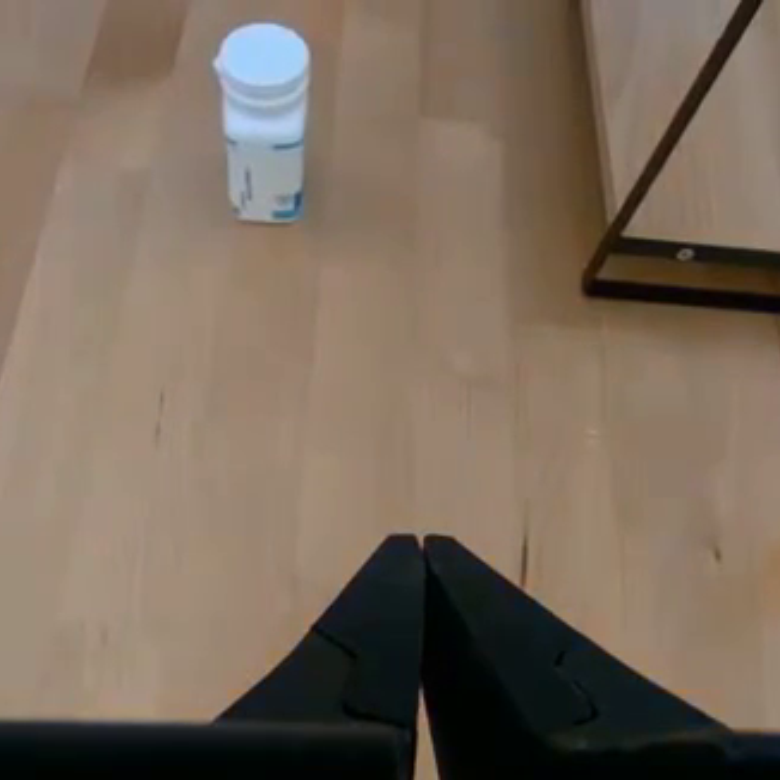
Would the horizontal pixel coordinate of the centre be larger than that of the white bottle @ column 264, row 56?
yes

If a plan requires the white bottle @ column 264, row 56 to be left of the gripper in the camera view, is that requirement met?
yes

